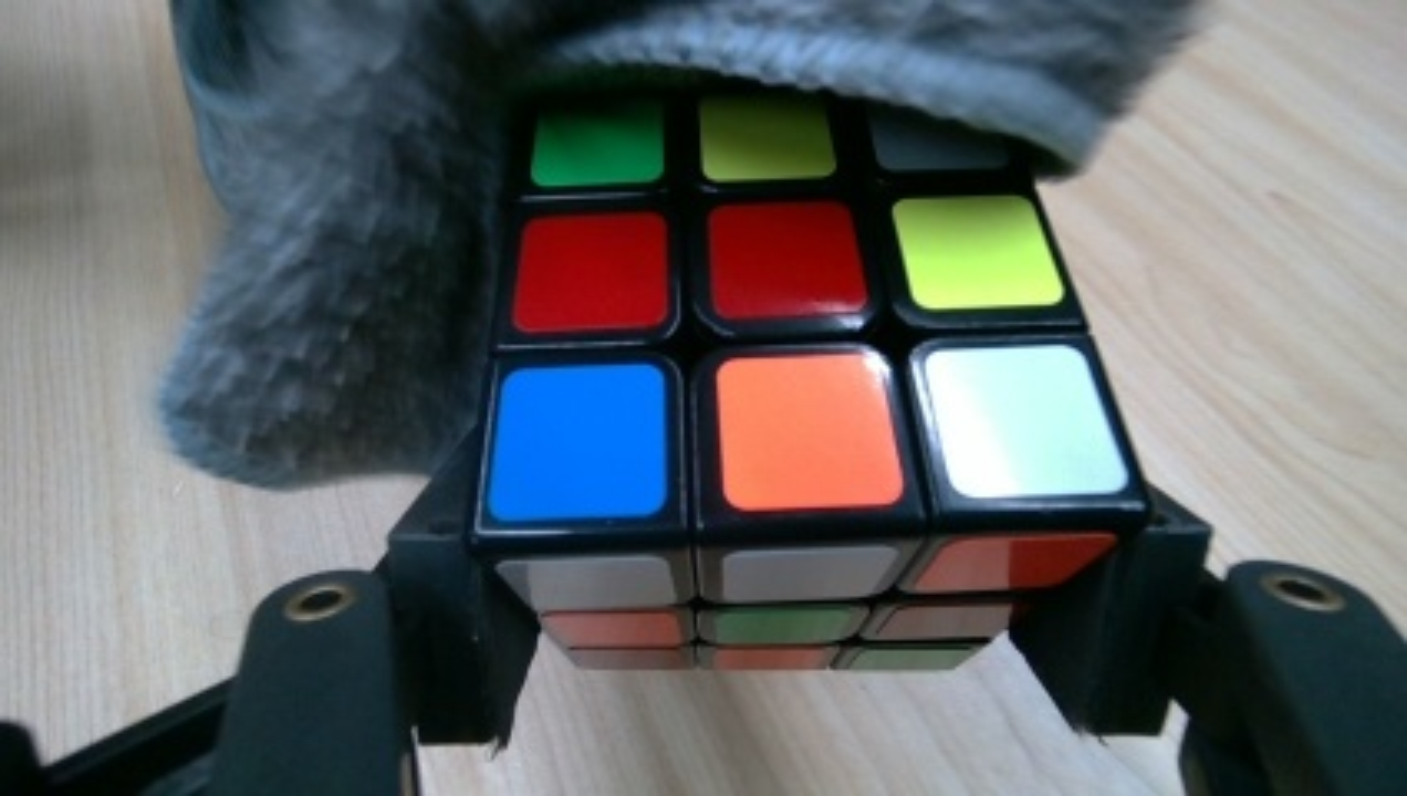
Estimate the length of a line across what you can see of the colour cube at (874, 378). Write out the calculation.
Physical span ≈ 5.9 cm
Edge pixels: (492, 378), (1103, 378)
Span in pixels = 1103 - 492 = 611 px
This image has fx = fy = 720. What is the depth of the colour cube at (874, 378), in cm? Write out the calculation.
Distance from the camera = focal length * physical span / span in pixels = 720 * 5.9 / 611 = 7.0 cm
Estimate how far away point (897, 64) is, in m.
0.087
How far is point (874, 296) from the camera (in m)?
0.073
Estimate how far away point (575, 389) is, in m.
0.070
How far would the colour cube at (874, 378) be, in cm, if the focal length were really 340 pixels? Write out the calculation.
Distance from the camera = focal length * physical span / span in pixels = 340 * 5.9 / 611 = 3.3 cm
